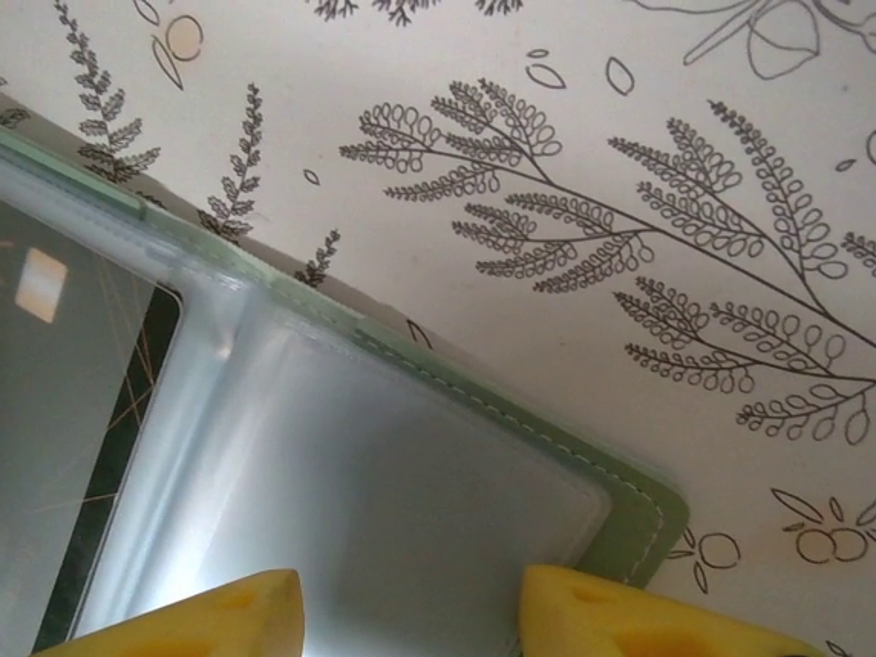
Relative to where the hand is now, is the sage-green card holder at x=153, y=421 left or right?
left
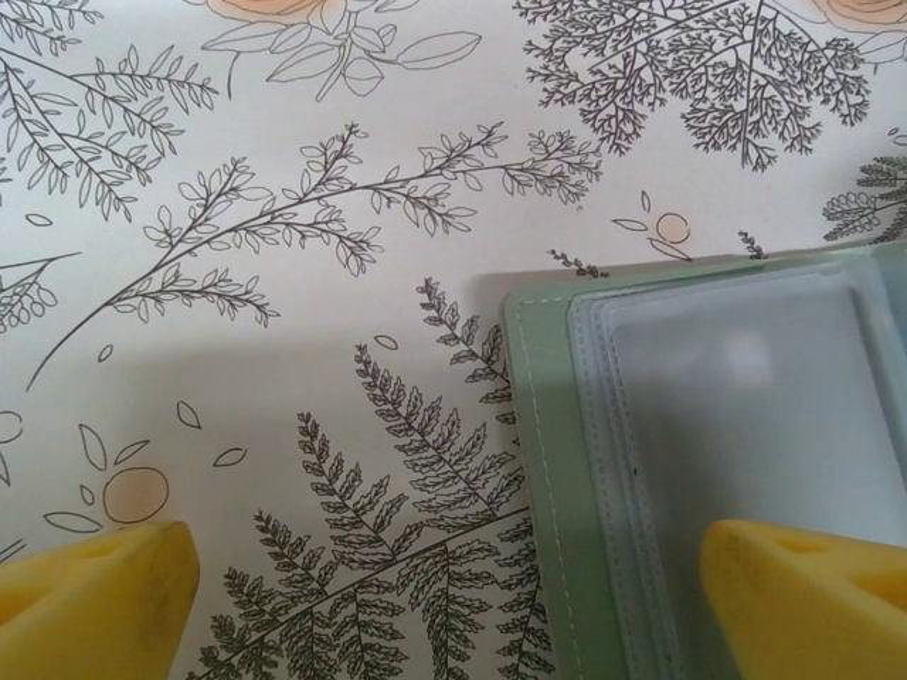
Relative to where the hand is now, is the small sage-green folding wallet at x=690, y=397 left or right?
right
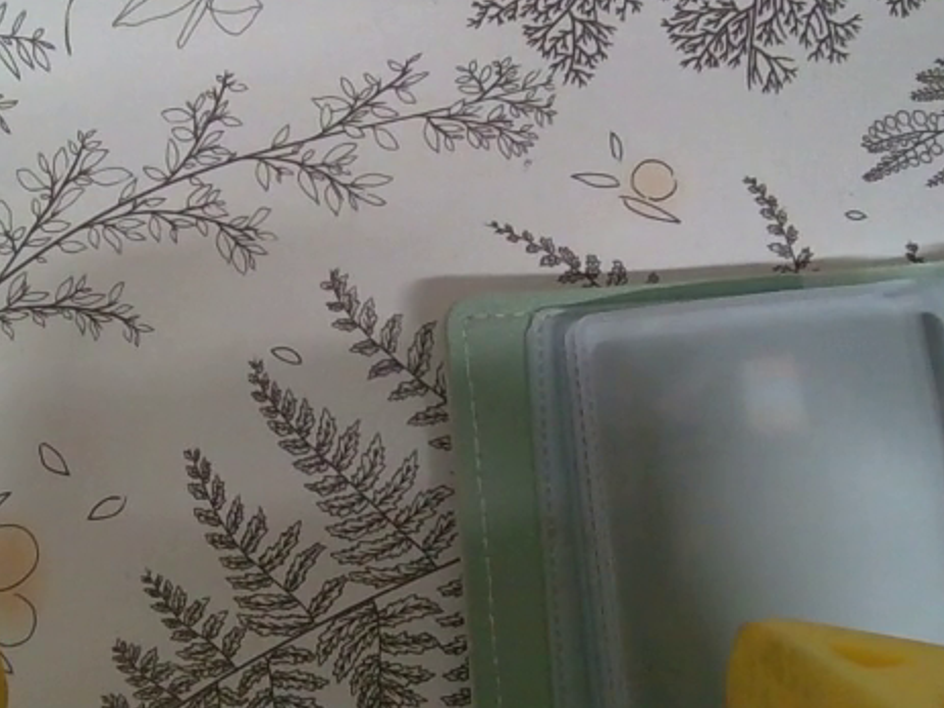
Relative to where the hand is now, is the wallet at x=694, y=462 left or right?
right
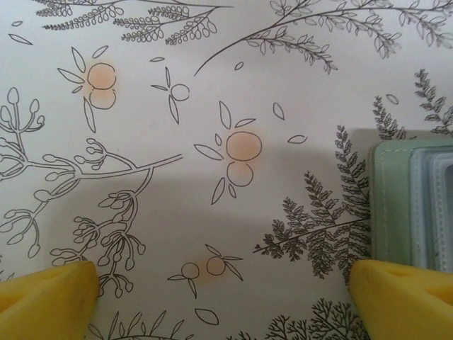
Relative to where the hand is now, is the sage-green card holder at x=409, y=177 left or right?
right
